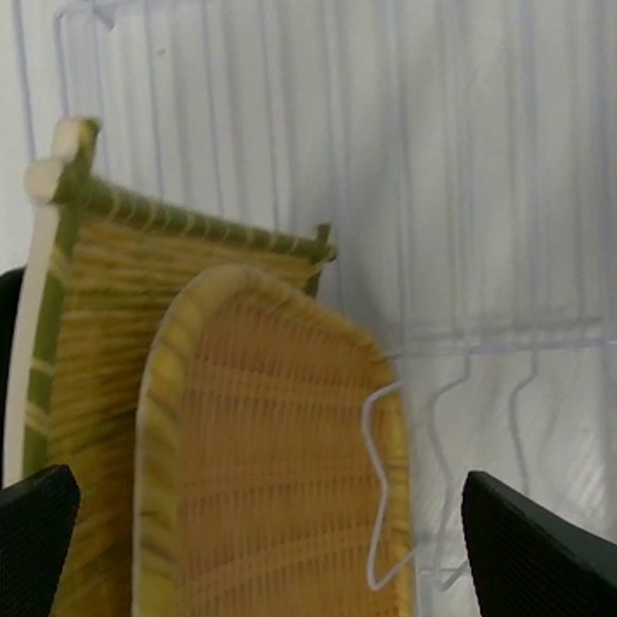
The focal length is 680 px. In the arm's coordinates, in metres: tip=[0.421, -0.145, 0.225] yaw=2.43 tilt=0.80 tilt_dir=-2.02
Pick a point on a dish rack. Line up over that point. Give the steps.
Dish rack: pixel (572, 240)
Spot straight below the gripper: (373, 401)
Offset right in the image ≈ 0.085 m
Offset up in the image ≈ 0.076 m
Image right, in the arm's axes = (cos(yaw), sin(yaw)) = (cos(2.43), sin(2.43)) = (-0.757, 0.653)
Image up, in the arm's axes = (-sin(yaw), cos(yaw)) = (-0.653, -0.757)
Move = offset right × image right + offset up × image up = 0.085 × (-0.757, 0.653) + 0.076 × (-0.653, -0.757) = (-0.114, -0.002) m
Target = tip + move = (0.421, -0.145) + (-0.114, -0.002) = (0.307, -0.147) m
Distance to move = √((-0.114)² + (-0.002)²) = 0.114 m
Lined up before moving (within 0.02 m)? 0.114 ≥ 0.02, so no
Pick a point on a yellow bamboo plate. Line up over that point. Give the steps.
Yellow bamboo plate: pixel (96, 397)
Spot straight below the gripper: (373, 401)
Offset right in the image ≈ -0.046 m
Offset up in the image ≈ 0.015 m
Image right, in the arm's axes = (cos(yaw), sin(yaw)) = (cos(2.43), sin(2.43)) = (-0.757, 0.653)
Image up, in the arm's axes = (-sin(yaw), cos(yaw)) = (-0.653, -0.757)
Move = offset right × image right + offset up × image up = -0.046 × (-0.757, 0.653) + 0.015 × (-0.653, -0.757) = (0.025, -0.041) m
Target = tip + move = (0.421, -0.145) + (0.025, -0.041) = (0.446, -0.186) m
Distance to move = √(0.025² + (-0.041)²) = 0.048 m
Lined up before moving (within 0.02 m)? 0.048 ≥ 0.02, so no
